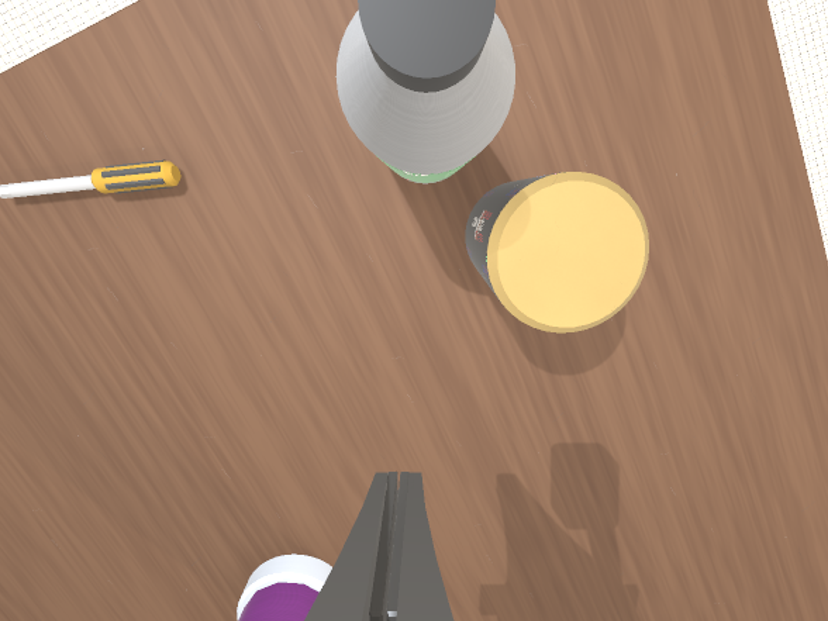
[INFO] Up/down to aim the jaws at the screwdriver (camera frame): Up.
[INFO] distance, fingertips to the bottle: 11 cm.
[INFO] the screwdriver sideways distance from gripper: Left by 20 cm.
